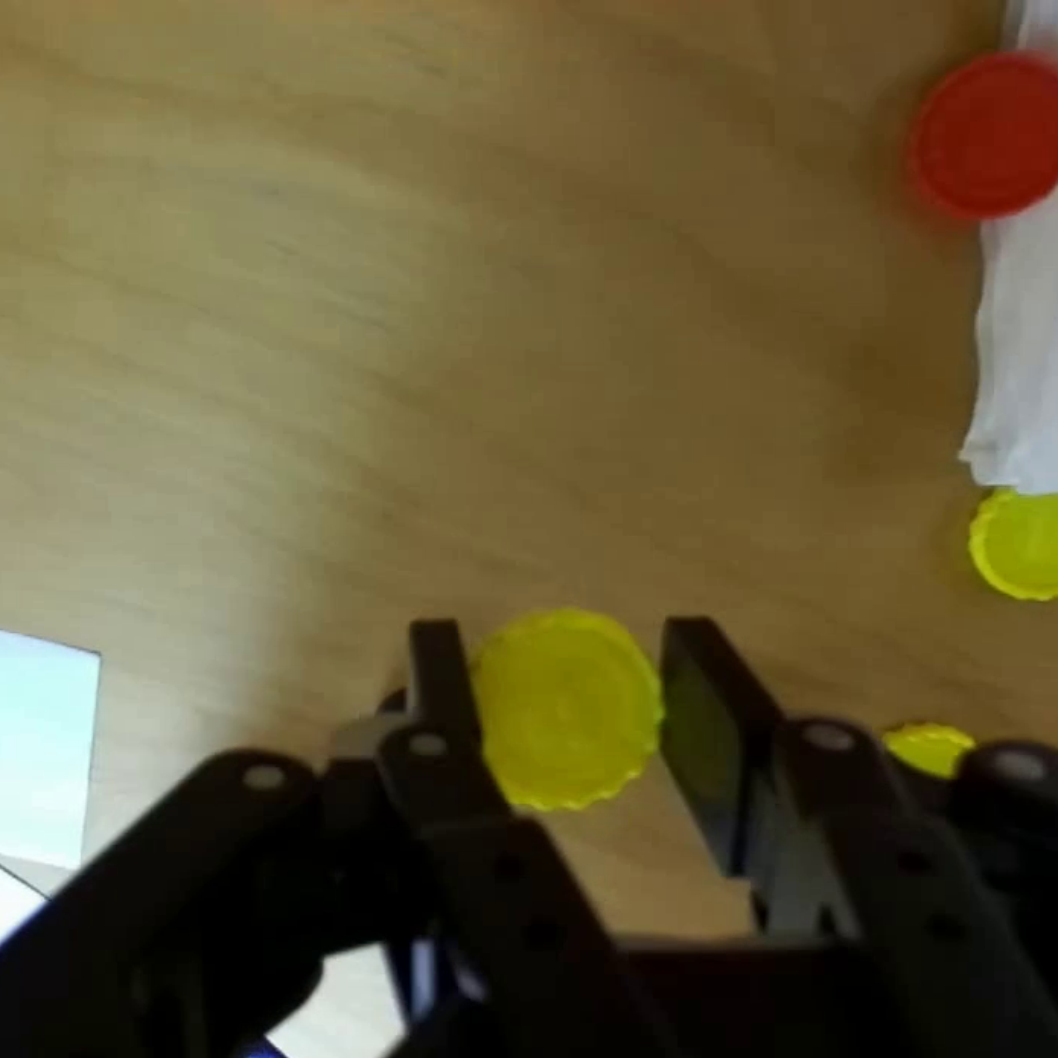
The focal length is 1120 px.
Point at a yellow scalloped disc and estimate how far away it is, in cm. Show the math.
Position in the image: (1048, 538)
Opposite edges: (1048, 495), (1048, 599)
Apparent size = 599 - 495 = 104 px
True size ≈ 2.4 cm
Depth = focal length × true size / apparent size = 1120 × 2.4 / 104 = 25.8 cm
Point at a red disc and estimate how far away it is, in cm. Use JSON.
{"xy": [1000, 124], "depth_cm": 22.4}
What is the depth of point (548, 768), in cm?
16.4
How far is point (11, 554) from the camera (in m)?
0.294
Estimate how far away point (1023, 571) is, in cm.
25.6
